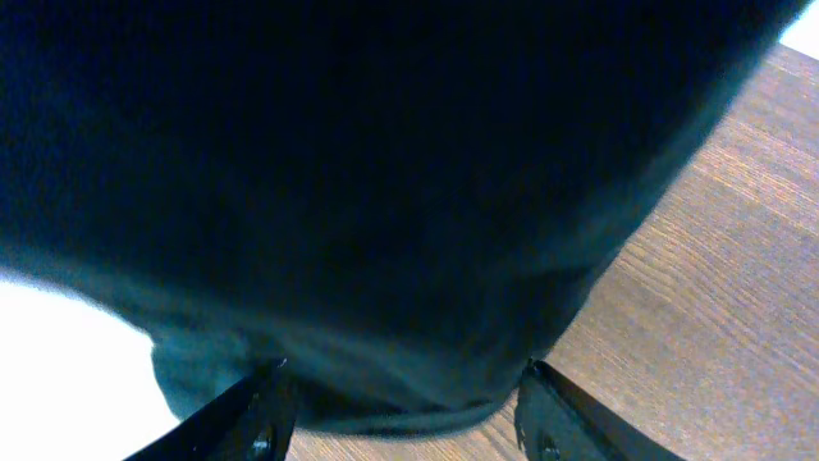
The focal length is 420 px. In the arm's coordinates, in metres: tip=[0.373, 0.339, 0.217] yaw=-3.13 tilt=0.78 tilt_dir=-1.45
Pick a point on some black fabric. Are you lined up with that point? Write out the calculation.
Black fabric: pixel (433, 158)
Where the gripper would land if lowered straight down: (439, 378)
Gap right in the picture: about 0.004 m
Gap up in the picture: about 0.092 m
Picture right, in the arm's axes = (cos(yaw), sin(yaw)) = (cos(-3.13), sin(-3.13)) = (-1.000, -0.012)
Picture up, in the arm's axes = (-sin(yaw), cos(yaw)) = (0.012, -1.000)
Move = gap right * picture right + gap up * picture up = 0.004 * (-1.000, -0.012) + 0.092 * (0.012, -1.000) = (-0.003, -0.092) m
Goal = tip + move = (0.373, 0.339) + (-0.003, -0.092) = (0.370, 0.247) m
Length of the move = sqrt((-0.003)^2 + (-0.092)^2) = 0.092 m
Lined up (within 0.02 m)? 0.092 >= 0.02, so no
